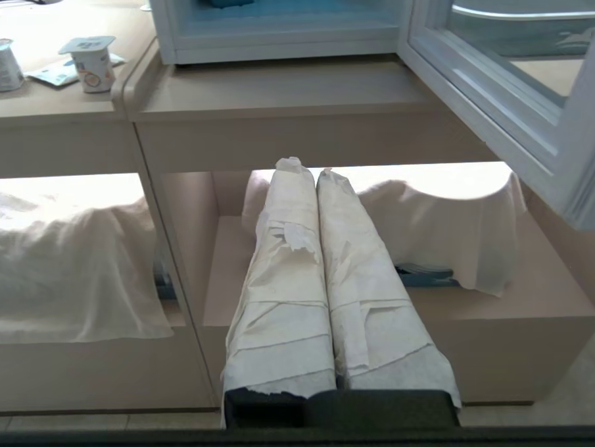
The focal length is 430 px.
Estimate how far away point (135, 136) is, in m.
0.584
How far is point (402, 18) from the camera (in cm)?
57.2
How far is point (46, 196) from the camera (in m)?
0.909
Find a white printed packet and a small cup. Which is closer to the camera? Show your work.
White printed packet: at (57, 74), depth: about 63.5 cm
Small cup: at (87, 49), depth: about 55.9 cm
Comparison: 55.9 < 63.5
Closer: small cup
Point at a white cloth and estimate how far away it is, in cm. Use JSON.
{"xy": [2, 261], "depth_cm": 87.4}
